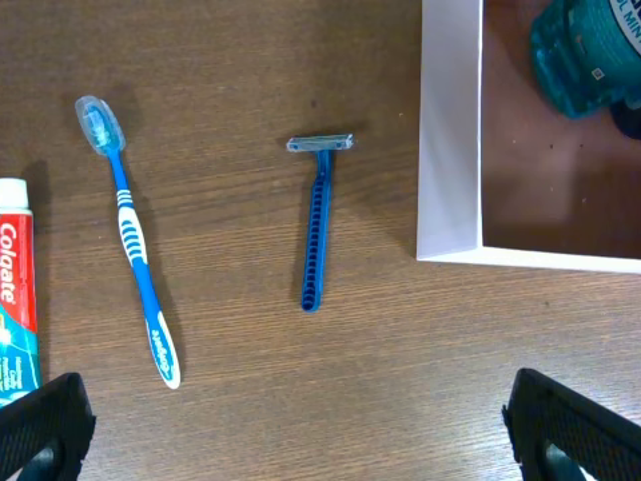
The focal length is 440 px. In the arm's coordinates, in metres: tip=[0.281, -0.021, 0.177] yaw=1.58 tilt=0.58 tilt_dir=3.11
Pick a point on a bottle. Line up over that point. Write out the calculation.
Bottle: pixel (605, 42)
Where the gripper would land: (291, 330)
Offset right in the picture ≈ 0.177 m
Offset up in the picture ≈ 0.167 m
Picture right, in the arm's axes = (cos(yaw), sin(yaw)) = (cos(1.58), sin(1.58)) = (-0.009, 1.000)
Picture up, in the arm's axes = (-sin(yaw), cos(yaw)) = (-1.000, -0.009)
Move = offset right · picture right + offset up · picture up = 0.177 · (-0.009, 1.000) + 0.167 · (-1.000, -0.009) = (-0.169, 0.175) m
Goal = tip + move = (0.281, -0.021) + (-0.169, 0.175) = (0.112, 0.154) m
Length of the move = √((-0.169)² + 0.175²) = 0.243 m
Lined up before moving (within 0.02 m)? 0.243 ≥ 0.02, so no
